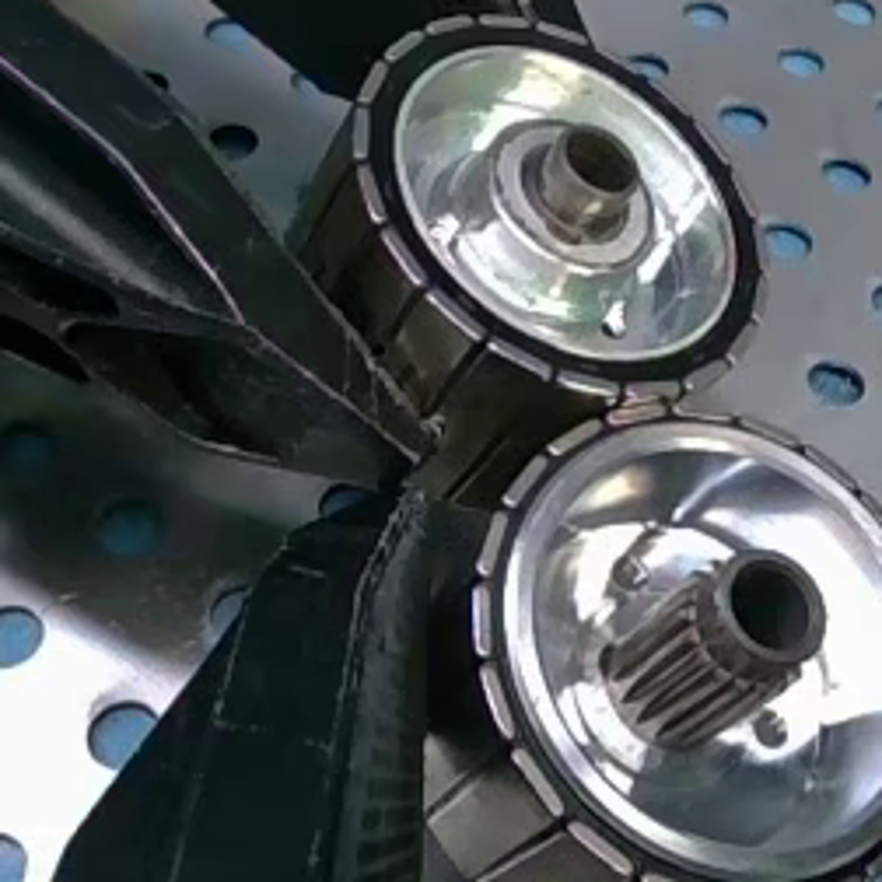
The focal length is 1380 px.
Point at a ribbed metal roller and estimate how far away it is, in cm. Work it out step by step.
Position in the image: (537, 239)
Edges: (422, 34), (618, 401)
Apparent span = √((618 - 422)² + (401 - 34)²) = 416 px
Physical span ≈ 3.4 cm
Depth = focal length × physical span / apparent span = 1380 × 3.4 / 416 = 11.3 cm
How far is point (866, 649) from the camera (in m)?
0.097
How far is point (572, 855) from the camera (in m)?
0.090
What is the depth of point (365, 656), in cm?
7.8
